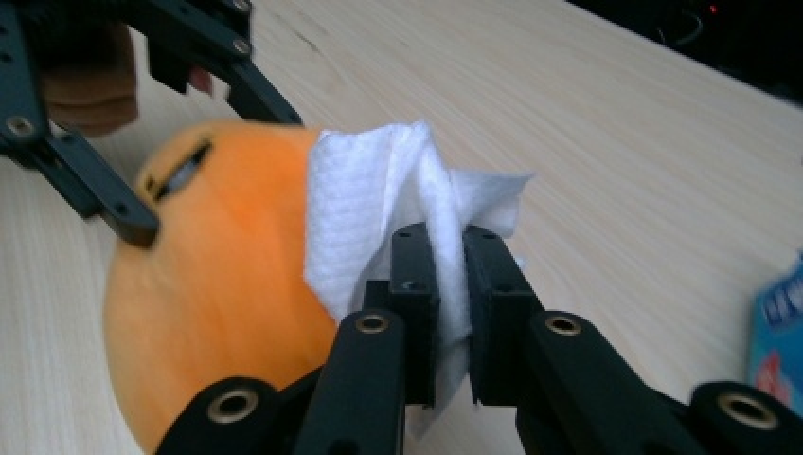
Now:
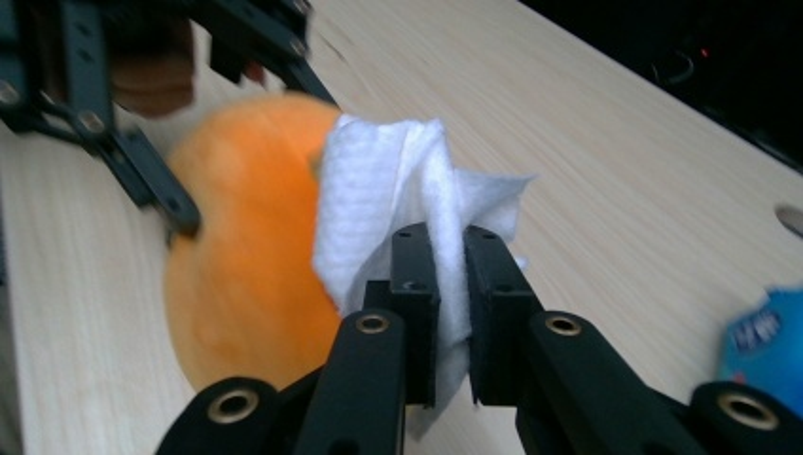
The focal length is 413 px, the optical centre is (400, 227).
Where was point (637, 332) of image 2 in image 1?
[651, 312]
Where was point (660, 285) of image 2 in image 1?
[674, 257]
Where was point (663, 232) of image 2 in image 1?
[675, 198]
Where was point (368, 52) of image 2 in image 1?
[343, 40]
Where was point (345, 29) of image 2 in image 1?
[319, 19]
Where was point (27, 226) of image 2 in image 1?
out of view
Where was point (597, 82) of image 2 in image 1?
[592, 46]
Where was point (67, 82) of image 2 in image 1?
out of view
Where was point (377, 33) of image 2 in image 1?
[353, 19]
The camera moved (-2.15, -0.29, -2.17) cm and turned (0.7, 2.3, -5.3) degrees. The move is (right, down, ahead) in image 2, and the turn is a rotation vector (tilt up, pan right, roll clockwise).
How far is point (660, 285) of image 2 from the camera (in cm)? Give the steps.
Match in image 1: (674, 257)
Lens distortion: small
Without the rotation = (674, 257) rotated by (-0.7, -2.3, 5.3) degrees = (647, 285)
Shift in x = 647 - 660 = -13 px
Pixels from centre = 647 - 400 = 247 px
Depth = (focal length × move right - pixels from centre × move ahead) / shift = (413 × (-2.15) - 247 × (-2.17)) / (-13) = (-887.95 - (-535.99)) / (-13) = -351.96 / (-13) = 27.1 cm
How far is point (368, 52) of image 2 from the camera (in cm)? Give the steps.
Match in image 1: (343, 40)
Lens distortion: small
Without the rotation = (343, 40) rotated by (-0.7, -2.3, 5.3) degrees = (344, 40)
Shift in x = 344 - 368 = -24 px
Pixels from centre = 344 - 400 = -56 px
Depth = (focal length × move right - pixels from centre × move ahead) / shift = (413 × (-2.15) - (-56) × (-2.17)) / (-24) = (-887.95 - 121.52) / (-24) = -1009.47 / (-24) = 42.1 cm
